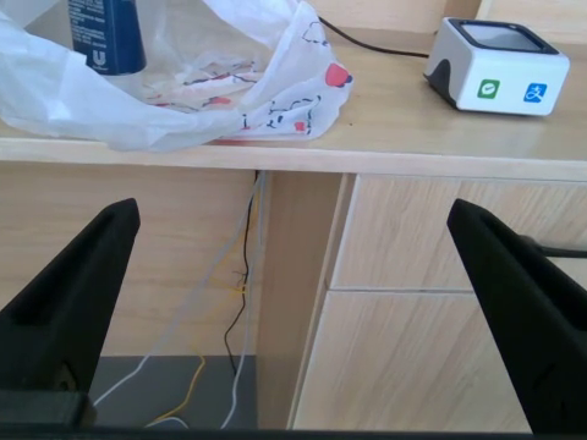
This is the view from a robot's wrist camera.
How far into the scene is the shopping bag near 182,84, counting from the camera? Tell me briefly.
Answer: Approximately 15.1 in.
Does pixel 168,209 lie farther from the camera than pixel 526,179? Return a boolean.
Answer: true
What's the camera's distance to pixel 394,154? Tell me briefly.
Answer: About 12.4 in from the camera.
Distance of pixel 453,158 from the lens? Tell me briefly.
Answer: It's about 12.7 in away.
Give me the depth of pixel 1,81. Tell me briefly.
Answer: About 7.4 in from the camera.
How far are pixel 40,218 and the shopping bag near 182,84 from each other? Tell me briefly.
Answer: About 26.5 in, straight-line.
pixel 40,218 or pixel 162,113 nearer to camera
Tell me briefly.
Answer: Pretty sure it's pixel 162,113.
